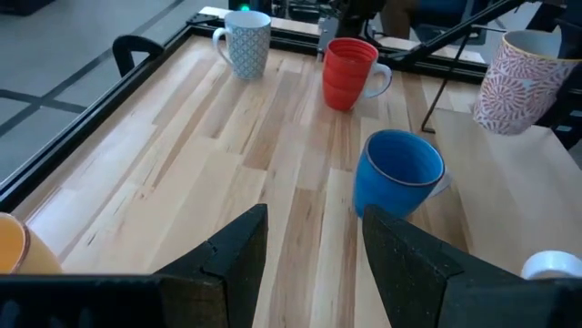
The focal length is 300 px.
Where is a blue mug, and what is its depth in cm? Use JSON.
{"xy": [401, 164], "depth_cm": 36.8}
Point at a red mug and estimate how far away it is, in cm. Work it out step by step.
Position in the image: (350, 65)
Opposite edges: (323, 74), (391, 74)
Size in pixels = 391 − 323 = 68 px
True size ≈ 11.4 cm
Depth = focal length × true size ÷ size in pixels = 300 × 11.4 ÷ 68 = 50.3 cm
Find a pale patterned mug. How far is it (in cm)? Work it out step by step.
Position in the image: (528, 73)
Opposite edges: (492, 62), (553, 102)
Size in pixels = √((553 − 492)² + (102 − 62)²) = 73 px
True size ≈ 7.9 cm
Depth = focal length × true size ÷ size in pixels = 300 × 7.9 ÷ 73 = 32.5 cm
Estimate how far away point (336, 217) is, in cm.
38.3
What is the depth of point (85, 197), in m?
0.365
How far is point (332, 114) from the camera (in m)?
0.535
